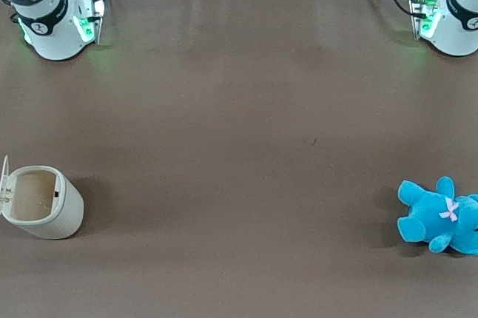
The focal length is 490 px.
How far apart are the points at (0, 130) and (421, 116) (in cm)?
105.4
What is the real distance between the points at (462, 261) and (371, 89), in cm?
48.1
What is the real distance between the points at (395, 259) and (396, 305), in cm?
10.3
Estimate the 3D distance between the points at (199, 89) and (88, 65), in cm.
30.3
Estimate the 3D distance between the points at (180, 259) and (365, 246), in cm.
41.6
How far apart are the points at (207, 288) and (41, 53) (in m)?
0.779
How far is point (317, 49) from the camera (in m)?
1.285
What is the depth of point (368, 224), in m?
1.114
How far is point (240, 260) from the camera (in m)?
1.096
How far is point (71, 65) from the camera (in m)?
1.292
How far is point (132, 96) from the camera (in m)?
1.246
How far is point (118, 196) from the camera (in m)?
1.158
